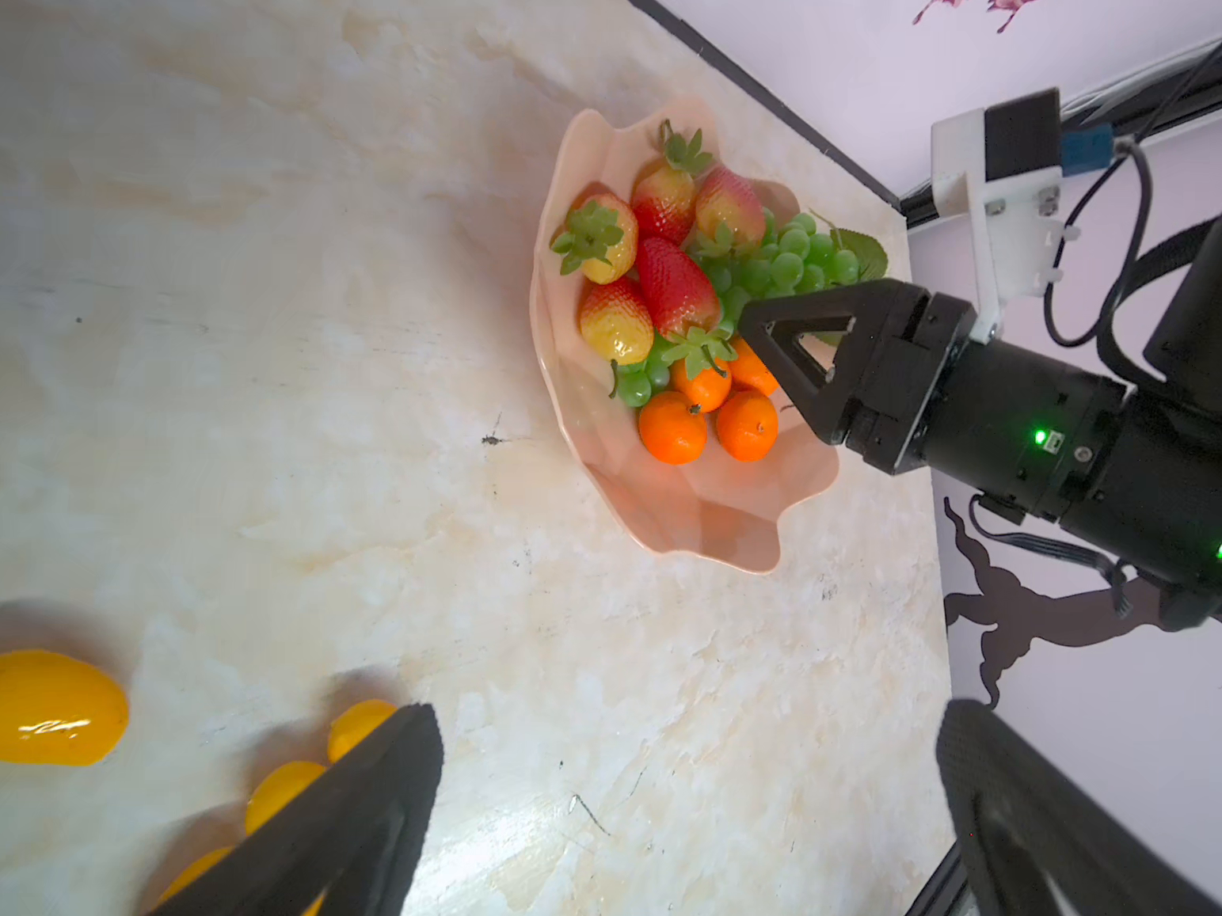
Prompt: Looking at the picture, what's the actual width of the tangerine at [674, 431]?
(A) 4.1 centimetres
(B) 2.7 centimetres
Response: (A)

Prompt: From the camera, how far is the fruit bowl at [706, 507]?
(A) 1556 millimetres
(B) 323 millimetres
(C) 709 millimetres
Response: (B)

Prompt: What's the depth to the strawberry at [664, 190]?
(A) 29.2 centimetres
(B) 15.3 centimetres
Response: (A)

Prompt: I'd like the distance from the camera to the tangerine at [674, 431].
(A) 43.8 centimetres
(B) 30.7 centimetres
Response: (B)

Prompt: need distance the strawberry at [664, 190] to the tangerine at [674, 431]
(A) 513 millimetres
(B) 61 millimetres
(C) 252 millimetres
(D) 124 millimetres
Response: (D)

